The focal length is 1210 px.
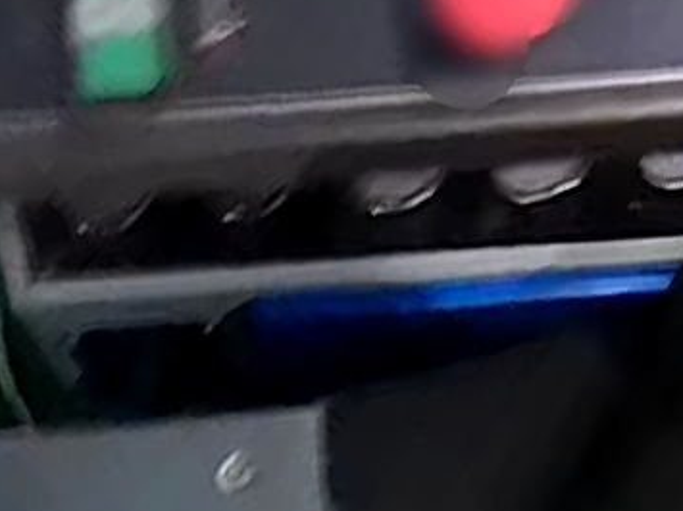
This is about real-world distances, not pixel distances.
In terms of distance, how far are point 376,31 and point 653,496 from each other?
0.734 feet

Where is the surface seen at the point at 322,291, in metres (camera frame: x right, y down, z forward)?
(-0.012, 0.021, 0.707)

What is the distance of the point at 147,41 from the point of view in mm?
380

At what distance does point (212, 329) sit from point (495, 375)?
9.57 inches

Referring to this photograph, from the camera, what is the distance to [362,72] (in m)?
0.454

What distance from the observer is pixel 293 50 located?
0.456m

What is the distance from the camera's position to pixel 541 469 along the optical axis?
518 millimetres

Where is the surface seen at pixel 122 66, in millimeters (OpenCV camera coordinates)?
(-69, -60, 379)

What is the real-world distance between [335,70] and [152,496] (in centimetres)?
25.0

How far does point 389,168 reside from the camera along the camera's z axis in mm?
644

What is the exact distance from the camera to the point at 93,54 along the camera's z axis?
14.79 inches

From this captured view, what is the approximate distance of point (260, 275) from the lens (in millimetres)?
696

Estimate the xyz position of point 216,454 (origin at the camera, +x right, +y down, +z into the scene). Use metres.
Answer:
(-0.062, 0.099, 0.592)

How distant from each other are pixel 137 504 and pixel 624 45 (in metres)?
0.312

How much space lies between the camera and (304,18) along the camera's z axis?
45.0cm

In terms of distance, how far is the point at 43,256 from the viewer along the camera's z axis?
2.206ft

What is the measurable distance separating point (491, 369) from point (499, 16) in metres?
0.222
